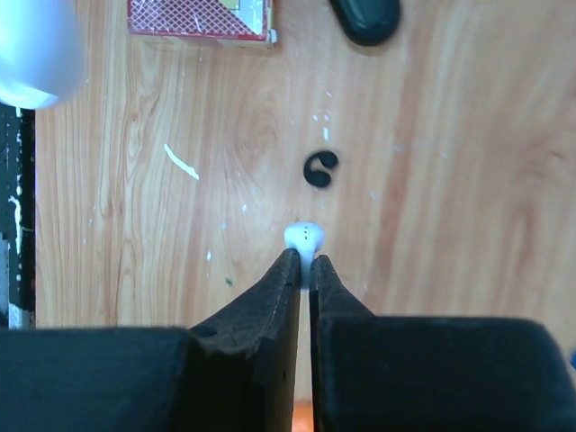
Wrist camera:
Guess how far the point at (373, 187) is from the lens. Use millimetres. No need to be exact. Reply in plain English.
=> In this image, the depth of the point at (373, 187) is roughly 269 millimeters.
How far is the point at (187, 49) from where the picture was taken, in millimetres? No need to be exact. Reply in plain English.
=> The distance from the camera to the point at (187, 49) is 269 millimeters.
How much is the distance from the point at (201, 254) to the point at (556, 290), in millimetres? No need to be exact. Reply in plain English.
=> The segment joining the point at (201, 254) and the point at (556, 290) has a length of 264 millimeters.
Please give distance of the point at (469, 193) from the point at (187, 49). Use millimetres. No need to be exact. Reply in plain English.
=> Between the point at (469, 193) and the point at (187, 49), the distance is 219 millimeters.
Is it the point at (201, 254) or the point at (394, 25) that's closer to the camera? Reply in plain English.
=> From the camera's viewpoint, the closer of the point at (201, 254) and the point at (394, 25) is the point at (394, 25).
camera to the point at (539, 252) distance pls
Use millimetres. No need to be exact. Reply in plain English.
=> The camera is separated from the point at (539, 252) by 261 millimeters.
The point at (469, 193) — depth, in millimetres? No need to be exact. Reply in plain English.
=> The estimated depth of the point at (469, 193) from the camera is 261 millimeters.
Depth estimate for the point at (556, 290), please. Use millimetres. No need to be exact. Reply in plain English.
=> In camera coordinates, the point at (556, 290) has a depth of 265 millimeters.
